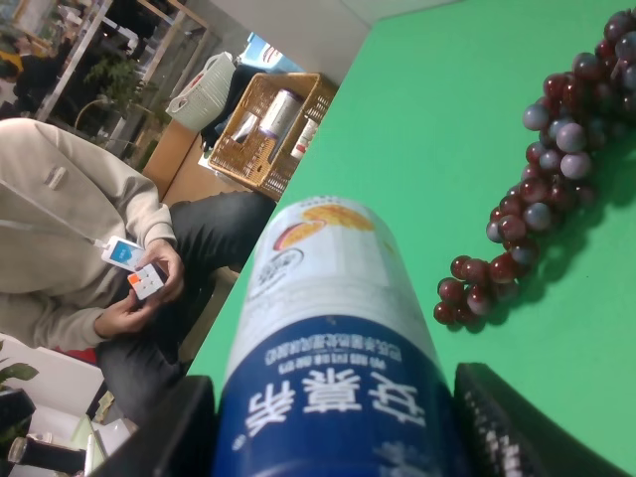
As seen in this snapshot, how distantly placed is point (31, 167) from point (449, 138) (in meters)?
0.880

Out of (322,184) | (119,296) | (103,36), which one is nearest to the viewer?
(322,184)

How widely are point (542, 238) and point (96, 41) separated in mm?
3417

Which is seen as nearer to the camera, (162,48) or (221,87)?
(221,87)

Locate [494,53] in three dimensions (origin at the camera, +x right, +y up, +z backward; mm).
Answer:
(166, 176, -562)

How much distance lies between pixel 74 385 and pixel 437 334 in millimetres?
2291

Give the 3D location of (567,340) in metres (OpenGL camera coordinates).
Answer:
(0.159, -0.062, -0.382)

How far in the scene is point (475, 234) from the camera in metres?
0.477

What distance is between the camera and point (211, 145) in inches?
58.67

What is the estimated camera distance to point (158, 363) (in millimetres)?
1201

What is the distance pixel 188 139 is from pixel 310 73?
7.692ft

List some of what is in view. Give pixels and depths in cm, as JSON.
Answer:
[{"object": "seated person", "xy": [89, 258], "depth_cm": 122.1}]

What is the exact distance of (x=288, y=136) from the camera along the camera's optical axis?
3.790 feet

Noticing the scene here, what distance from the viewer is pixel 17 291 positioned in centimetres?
116.5

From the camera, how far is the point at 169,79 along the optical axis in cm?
350.9

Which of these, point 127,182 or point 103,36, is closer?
point 127,182

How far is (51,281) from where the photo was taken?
3.911 feet

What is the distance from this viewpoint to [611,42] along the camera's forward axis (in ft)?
1.278
